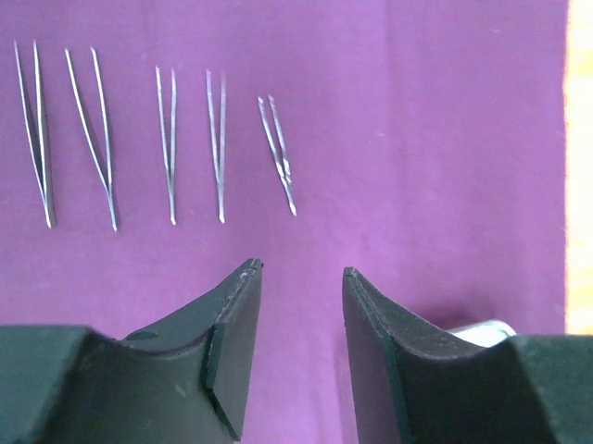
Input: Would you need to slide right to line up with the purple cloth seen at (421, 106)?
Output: Yes.
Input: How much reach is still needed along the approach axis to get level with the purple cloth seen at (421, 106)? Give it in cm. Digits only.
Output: 22.4
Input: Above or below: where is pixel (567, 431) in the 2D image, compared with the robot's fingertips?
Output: Below.
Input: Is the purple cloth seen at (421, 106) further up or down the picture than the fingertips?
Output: Up.
